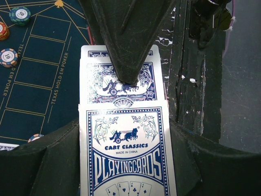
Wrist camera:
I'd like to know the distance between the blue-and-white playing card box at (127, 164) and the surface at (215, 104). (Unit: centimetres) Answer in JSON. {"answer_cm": 40.3}
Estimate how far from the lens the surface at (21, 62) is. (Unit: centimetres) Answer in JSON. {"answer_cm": 38.0}
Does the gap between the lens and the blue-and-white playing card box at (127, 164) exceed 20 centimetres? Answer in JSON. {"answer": false}
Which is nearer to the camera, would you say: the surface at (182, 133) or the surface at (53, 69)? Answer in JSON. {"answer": "surface at (182, 133)"}
